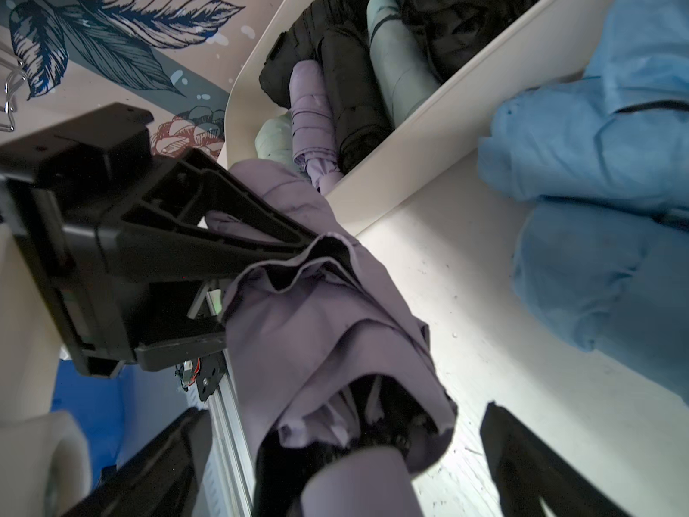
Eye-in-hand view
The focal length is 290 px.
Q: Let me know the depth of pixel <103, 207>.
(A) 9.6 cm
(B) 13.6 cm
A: A
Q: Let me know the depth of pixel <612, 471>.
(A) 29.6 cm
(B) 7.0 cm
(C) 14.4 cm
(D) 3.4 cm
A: C
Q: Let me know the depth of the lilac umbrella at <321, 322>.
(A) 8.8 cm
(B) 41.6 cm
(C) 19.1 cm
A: A
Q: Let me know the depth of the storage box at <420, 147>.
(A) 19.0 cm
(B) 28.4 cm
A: A
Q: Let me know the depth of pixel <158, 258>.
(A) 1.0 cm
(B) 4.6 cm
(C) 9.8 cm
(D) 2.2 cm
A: C
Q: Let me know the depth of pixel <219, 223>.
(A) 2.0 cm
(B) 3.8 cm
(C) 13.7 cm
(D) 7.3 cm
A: C
